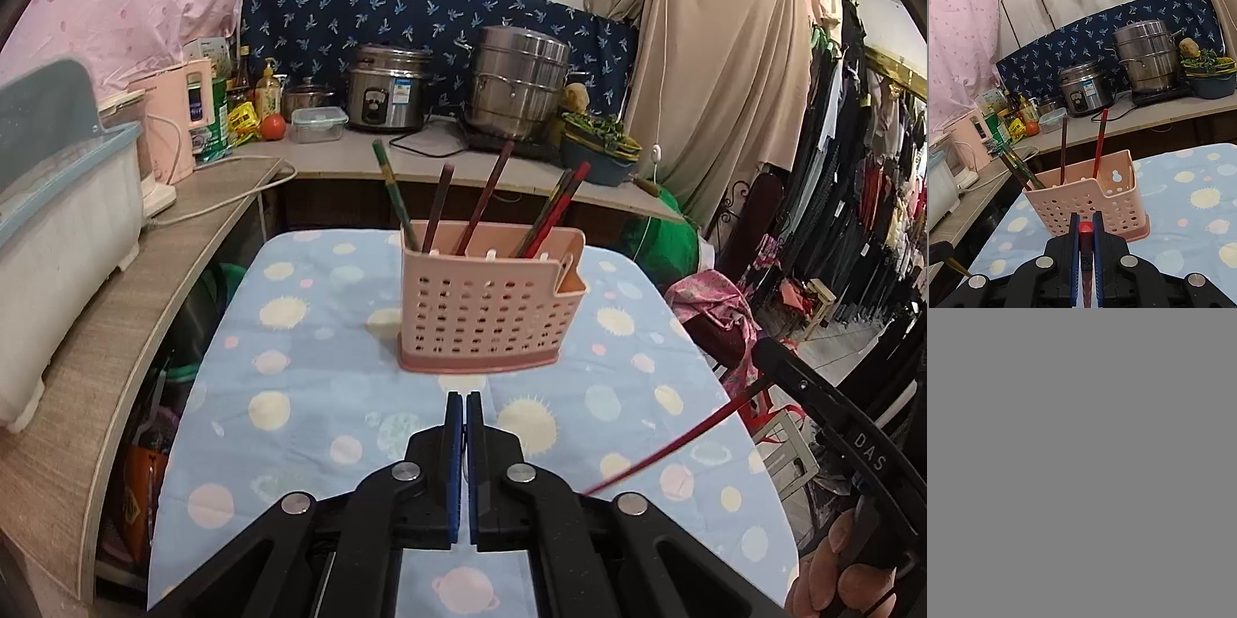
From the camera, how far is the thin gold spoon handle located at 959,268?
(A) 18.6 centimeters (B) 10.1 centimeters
(A) 18.6 centimeters
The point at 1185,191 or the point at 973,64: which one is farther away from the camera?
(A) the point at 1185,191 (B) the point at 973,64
(B) the point at 973,64
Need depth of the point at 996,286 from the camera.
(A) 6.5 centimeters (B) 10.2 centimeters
(A) 6.5 centimeters
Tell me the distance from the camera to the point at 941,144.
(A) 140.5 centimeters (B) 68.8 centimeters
(B) 68.8 centimeters
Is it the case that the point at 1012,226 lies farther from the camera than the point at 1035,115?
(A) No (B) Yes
(A) No
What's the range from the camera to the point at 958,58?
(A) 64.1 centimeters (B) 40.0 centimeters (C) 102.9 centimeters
(C) 102.9 centimeters
